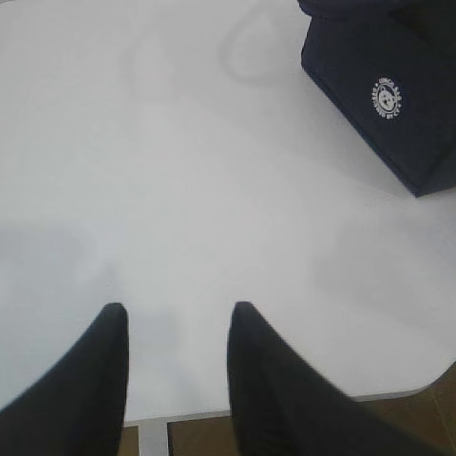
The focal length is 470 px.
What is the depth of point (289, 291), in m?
0.373
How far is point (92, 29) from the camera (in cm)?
64.2
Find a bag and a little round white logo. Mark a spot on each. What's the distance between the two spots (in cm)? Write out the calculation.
Bag: at (390, 61), depth ≈ 37.9 cm
Little round white logo: at (387, 97), depth ≈ 39.7 cm
Difference in the image plane ≈ 2.5 cm
Depth difference = 39.7 - 37.9 = 1.8 cm
Total distance = √(difference in the image plane² + depth difference²) = √(2.5² + 1.8²) = 3.1 cm
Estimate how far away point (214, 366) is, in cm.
34.5
